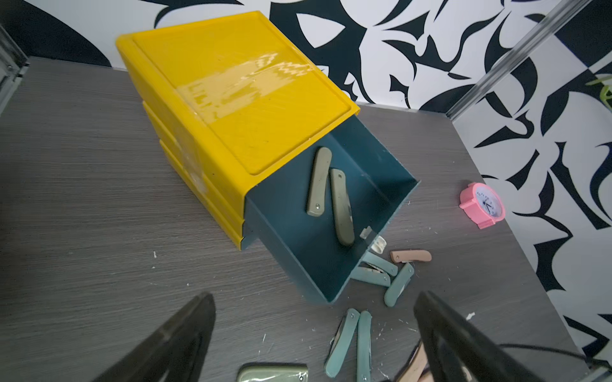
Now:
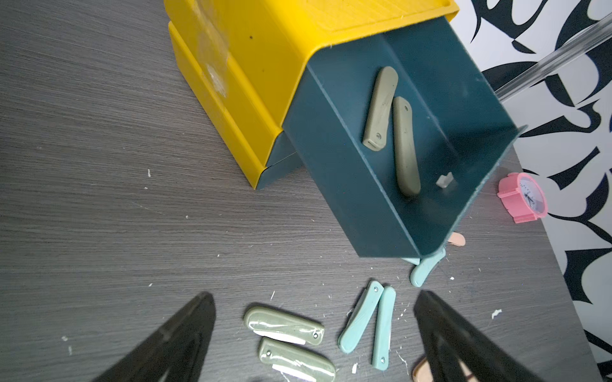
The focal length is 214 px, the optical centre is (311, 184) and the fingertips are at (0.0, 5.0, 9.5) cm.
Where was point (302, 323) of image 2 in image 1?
[289, 370]
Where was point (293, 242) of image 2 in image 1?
[277, 288]
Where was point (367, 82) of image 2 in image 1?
[307, 165]
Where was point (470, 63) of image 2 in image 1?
[376, 141]
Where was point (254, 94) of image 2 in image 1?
[223, 198]
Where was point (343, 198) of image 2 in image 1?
[287, 265]
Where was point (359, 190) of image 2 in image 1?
[291, 262]
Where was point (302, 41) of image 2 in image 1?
[240, 185]
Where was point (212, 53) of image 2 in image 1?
[192, 168]
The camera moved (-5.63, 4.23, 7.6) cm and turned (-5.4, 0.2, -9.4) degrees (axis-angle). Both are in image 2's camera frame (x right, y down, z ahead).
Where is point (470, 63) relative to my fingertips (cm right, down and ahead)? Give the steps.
In image 1: (376, 141)
Lens distortion: small
With the camera's turn undone = (376, 141) rotated by (5.4, -0.2, 9.4) degrees = (385, 131)
Shift in x = 385 - 470 = -85 px
Pixels from centre = 385 - 311 = 74 px
Depth = (focal length * move right - pixels from centre * move ahead) / shift = (214 * (-5.63) - 74 * 7.6) / (-85) = (-1204.82 - 562.4) / (-85) = -1767.22 / (-85) = 20.8 cm
Right of the camera ~ 15.5 cm
Down from the camera ~ -11.1 cm
From the fingertips = (right, down, depth) - fingertips = (15.5, -11.1, 20.8) - (0.0, 5.0, 9.5) = (15.5, -16.1, 11.3) cm
Between the fingers? no
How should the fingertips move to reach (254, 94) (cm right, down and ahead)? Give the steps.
In image 1: (223, 198)
Lens distortion: small, but non-square pixels can throw off triangulation
Depth ~ 17.1 cm
Right of the camera ~ -4.6 cm
Down from the camera ~ -6.7 cm
From the fingertips = (right, down, depth) - fingertips = (-4.6, -6.7, 17.1) - (0.0, 5.0, 9.5) = (-4.6, -11.7, 7.6) cm
Between the fingers? no
